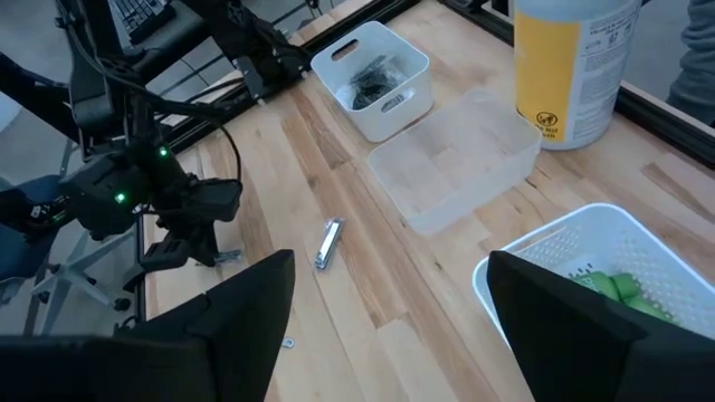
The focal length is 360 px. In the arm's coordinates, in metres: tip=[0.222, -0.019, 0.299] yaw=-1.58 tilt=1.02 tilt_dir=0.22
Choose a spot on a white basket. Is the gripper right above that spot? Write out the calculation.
White basket: pixel (597, 239)
Where the gripper would land: (478, 398)
Gap right in the image ≈ 0.141 m
Gap up in the image ≈ 0.129 m
Image right, in the arm's axes = (cos(yaw), sin(yaw)) = (cos(-1.58), sin(-1.58)) = (-0.009, -1.000)
Image up, in the arm's axes = (-sin(yaw), cos(yaw)) = (1.000, -0.009)
Move = gap right × image right + gap up × image up = 0.141 × (-0.009, -1.000) + 0.129 × (1.000, -0.009) = (0.128, -0.142) m
Goal = tip + move = (0.222, -0.019) + (0.128, -0.142) = (0.350, -0.161) m
Distance to move = √(0.128² + (-0.142)²) = 0.191 m
Lined up (within 0.02 m)? 0.191 ≥ 0.02, so no
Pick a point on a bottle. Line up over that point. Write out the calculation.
Bottle: pixel (572, 32)
Where the gripper would land: (478, 398)
Gap right in the image ≈ 0.148 m
Gap up in the image ≈ 0.268 m
Image right, in the arm's axes = (cos(yaw), sin(yaw)) = (cos(-1.58), sin(-1.58)) = (-0.009, -1.000)
Image up, in the arm's axes = (-sin(yaw), cos(yaw)) = (1.000, -0.009)
Move = gap right × image right + gap up × image up = 0.148 × (-0.009, -1.000) + 0.268 × (1.000, -0.009) = (0.267, -0.150) m
Goal = tip + move = (0.222, -0.019) + (0.267, -0.150) = (0.489, -0.169) m
Distance to move = √(0.267² + (-0.150)²) = 0.306 m
Already lined up (within 0.02 m)? 0.306 ≥ 0.02, so no
